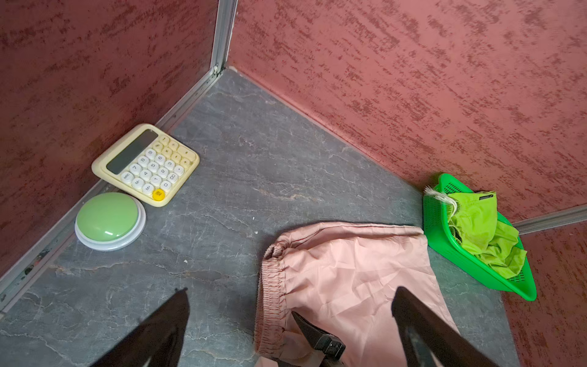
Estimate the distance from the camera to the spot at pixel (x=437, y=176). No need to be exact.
730 millimeters
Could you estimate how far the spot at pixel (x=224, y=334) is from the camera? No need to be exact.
338 millimeters
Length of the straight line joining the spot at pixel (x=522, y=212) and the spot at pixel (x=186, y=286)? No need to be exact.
1080 millimeters
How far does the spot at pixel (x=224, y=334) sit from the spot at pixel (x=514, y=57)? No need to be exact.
766 millimeters
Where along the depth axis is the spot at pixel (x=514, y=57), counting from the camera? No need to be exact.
439 millimeters
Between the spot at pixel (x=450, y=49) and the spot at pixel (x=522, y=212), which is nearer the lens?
The spot at pixel (x=450, y=49)
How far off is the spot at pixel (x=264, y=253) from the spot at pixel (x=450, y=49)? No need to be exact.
578 millimeters
